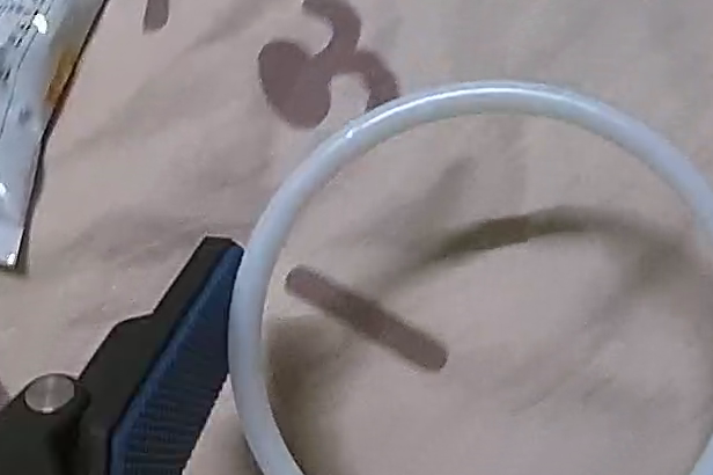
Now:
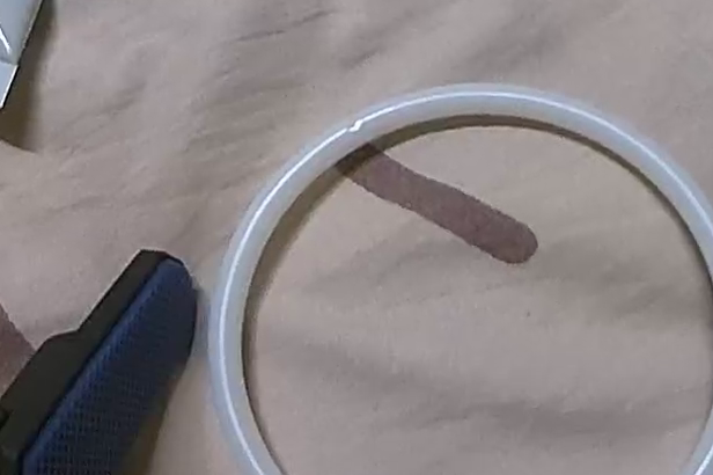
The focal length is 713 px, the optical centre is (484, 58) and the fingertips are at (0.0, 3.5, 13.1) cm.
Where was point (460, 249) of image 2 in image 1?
[387, 357]
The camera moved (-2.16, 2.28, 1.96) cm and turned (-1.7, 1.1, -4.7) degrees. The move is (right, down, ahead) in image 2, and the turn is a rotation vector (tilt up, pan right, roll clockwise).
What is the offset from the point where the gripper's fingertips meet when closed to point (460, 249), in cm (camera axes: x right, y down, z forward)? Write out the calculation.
Same point in image 1: (387, 357)
Lens distortion: too large to triangulate
Estimated depth ≈ 10.4 cm
Right of the camera = (x − centre x) × depth / focal length = (460 − 484) × 10.4 / 713 = -0.4 cm
Down from the camera = (y − centre y) × depth / focal length = (249 − 58) × 10.4 / 713 = 2.8 cm
From the fingertips = (right, down, depth) − fingertips = (-0.4, 2.8, 10.4) − (0.0, 3.5, 13.1) = (-0.4, -0.7, -2.7) cm
Between the fingers? maybe
